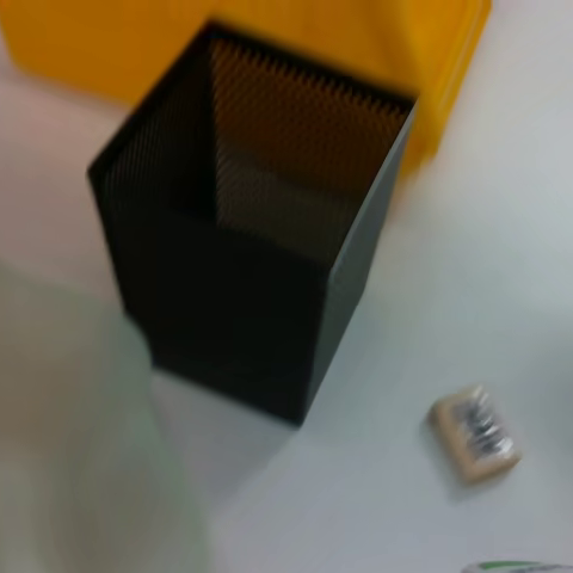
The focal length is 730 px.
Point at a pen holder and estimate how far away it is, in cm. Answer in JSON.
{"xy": [244, 264], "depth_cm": 20.0}
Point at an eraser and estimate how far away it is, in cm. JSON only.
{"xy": [478, 433], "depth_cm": 27.5}
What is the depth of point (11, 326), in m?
0.241
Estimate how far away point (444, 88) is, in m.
0.299
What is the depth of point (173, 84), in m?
0.220
